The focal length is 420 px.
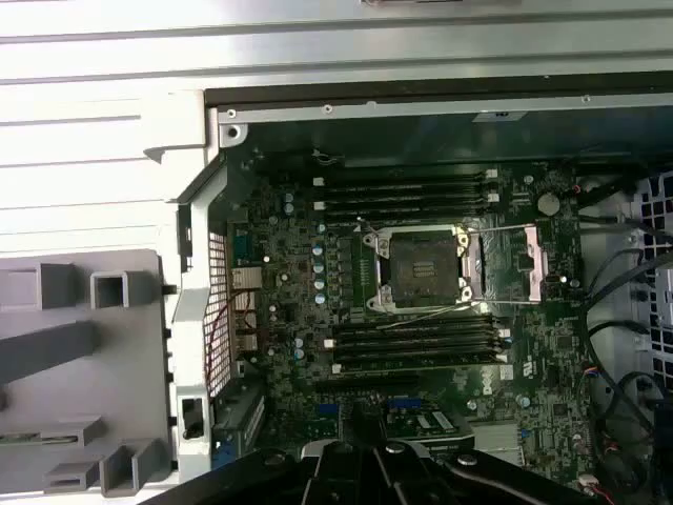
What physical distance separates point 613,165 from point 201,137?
373mm

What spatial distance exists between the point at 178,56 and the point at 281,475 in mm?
400

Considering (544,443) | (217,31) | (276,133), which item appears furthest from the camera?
(217,31)

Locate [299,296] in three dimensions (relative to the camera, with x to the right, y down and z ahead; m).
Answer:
(-0.031, 0.033, 0.362)

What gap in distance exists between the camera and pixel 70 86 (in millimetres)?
382

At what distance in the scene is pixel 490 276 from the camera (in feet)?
1.20

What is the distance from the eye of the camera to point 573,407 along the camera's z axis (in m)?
0.36

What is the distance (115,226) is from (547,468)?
17.46 inches

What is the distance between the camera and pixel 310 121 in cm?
21.8

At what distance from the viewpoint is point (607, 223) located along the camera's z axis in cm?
38.5

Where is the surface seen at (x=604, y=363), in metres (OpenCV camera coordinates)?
(0.248, 0.097, 0.380)

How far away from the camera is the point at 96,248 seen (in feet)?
1.25

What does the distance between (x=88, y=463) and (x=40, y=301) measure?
148mm

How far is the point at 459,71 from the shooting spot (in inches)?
15.26

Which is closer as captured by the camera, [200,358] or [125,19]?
[200,358]

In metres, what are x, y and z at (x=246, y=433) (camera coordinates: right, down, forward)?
(-0.058, 0.115, 0.270)

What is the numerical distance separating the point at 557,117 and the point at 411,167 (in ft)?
0.47

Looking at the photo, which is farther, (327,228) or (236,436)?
(327,228)

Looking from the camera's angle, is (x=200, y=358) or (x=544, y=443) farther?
(x=544, y=443)

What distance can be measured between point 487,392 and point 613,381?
0.10 m

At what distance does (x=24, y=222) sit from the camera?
37.9 centimetres

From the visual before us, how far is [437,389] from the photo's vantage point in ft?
1.19

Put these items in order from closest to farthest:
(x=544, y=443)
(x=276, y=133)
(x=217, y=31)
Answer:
(x=276, y=133)
(x=544, y=443)
(x=217, y=31)
